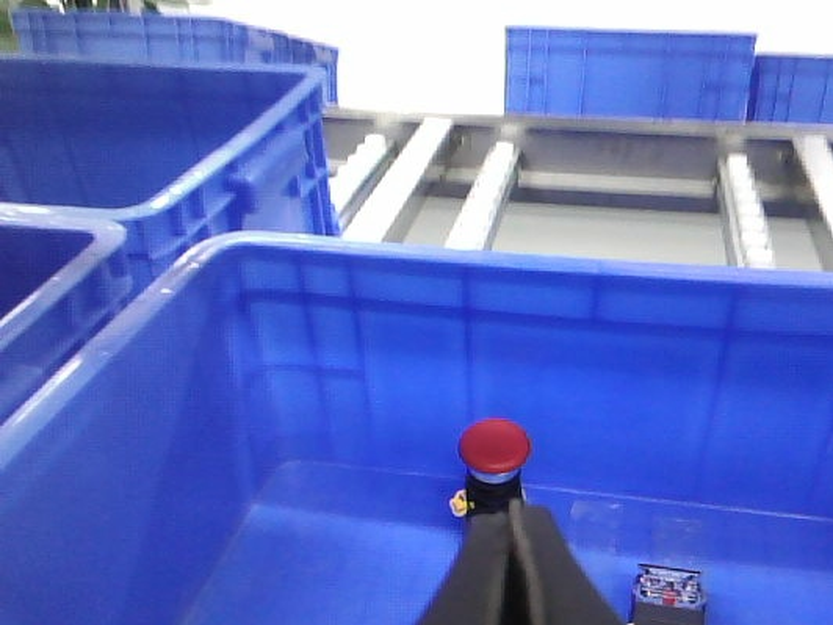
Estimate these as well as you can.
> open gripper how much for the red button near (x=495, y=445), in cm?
3.7 cm
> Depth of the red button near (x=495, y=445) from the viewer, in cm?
39.7 cm
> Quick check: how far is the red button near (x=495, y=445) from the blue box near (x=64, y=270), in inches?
9.0 in
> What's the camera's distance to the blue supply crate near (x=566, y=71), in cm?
116.2 cm
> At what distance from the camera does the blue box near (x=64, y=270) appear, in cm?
37.6 cm
